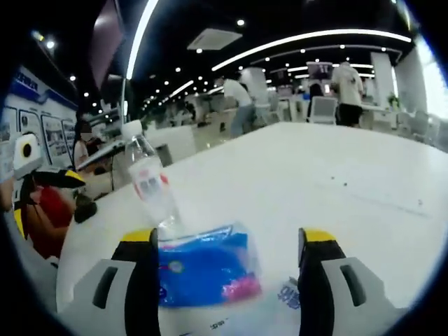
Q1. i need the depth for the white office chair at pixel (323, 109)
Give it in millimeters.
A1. 1663

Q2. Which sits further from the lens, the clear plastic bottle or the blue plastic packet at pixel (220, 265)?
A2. clear plastic bottle

